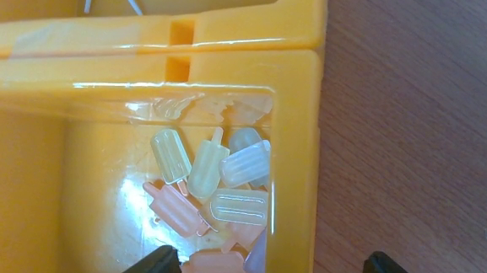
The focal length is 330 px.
1. On a centred gripper, which side is a bumper pad against the yellow bin at (x=81, y=118) least needed, left or right?
right
2. Where, right or left, would the yellow bin at (x=81, y=118) be in a left-right mirrored copy of the picture?
right
